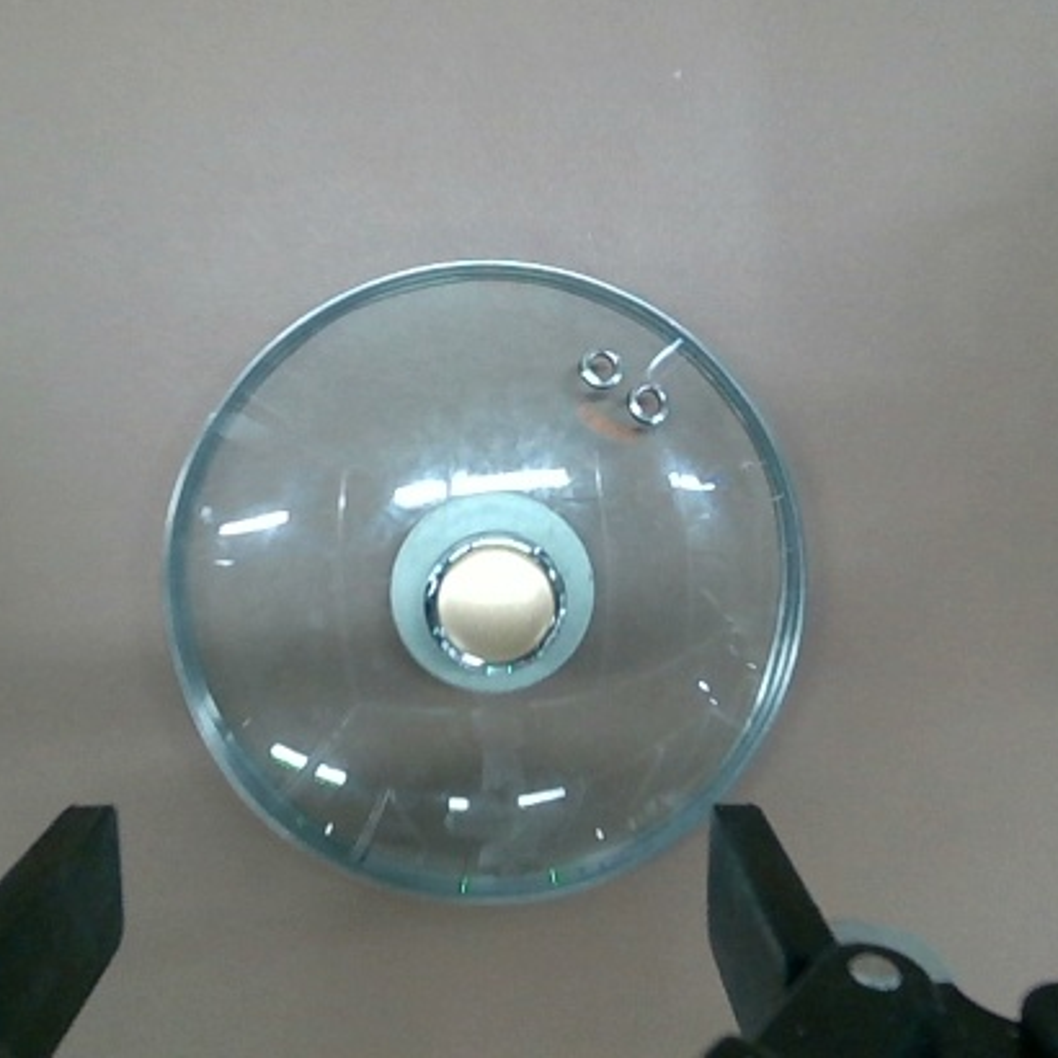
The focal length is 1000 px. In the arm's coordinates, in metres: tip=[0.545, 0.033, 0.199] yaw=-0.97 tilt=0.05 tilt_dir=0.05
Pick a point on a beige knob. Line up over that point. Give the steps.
Beige knob: at (499, 599)
Spot straight below the gripper: (436, 615)
Gap right in the picture ~ 0.021 m
Gap up in the picture ~ 0.005 m
Picture right, in the arm's axes = (cos(yaw), sin(yaw)) = (cos(-0.97), sin(-0.97)) = (0.565, -0.825)
Picture up, in the arm's axes = (-sin(yaw), cos(yaw)) = (0.825, 0.565)
Move = gap right * picture right + gap up * picture up = 0.021 * (0.565, -0.825) + 0.005 * (0.825, 0.565) = (0.016, -0.015) m
New position = tip + move = (0.545, 0.033) + (0.016, -0.015) = (0.561, 0.018) m
Distance to move = sqrt(0.016**2 + (-0.015)**2) = 0.022 m
Lined up already (within 0.02 m)? 0.022 >= 0.02, so no
